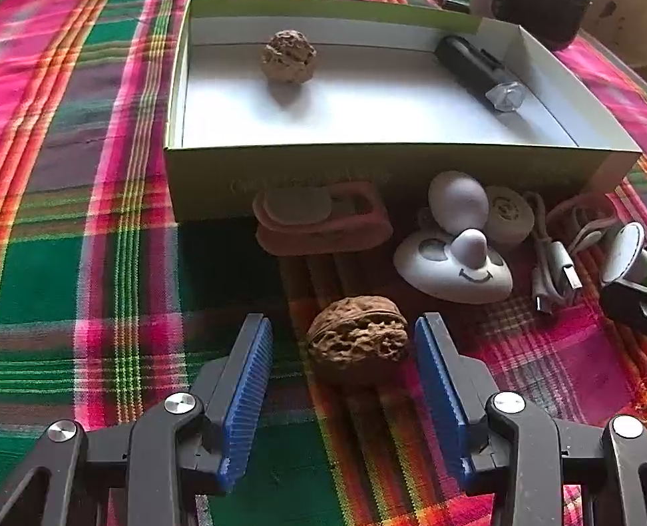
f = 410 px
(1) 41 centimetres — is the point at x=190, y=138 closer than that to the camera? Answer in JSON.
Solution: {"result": true}
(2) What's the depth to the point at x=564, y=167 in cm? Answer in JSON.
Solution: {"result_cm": 16.6}
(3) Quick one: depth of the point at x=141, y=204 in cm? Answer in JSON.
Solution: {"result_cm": 15.1}
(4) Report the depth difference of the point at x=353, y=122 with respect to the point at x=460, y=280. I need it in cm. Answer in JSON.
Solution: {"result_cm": 6.8}
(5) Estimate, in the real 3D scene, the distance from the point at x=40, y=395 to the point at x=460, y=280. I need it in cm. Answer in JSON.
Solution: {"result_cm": 14.2}
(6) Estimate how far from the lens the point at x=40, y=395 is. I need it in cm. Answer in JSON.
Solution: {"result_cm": 10.5}
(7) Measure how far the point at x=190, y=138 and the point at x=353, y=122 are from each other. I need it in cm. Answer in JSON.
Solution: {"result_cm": 8.0}
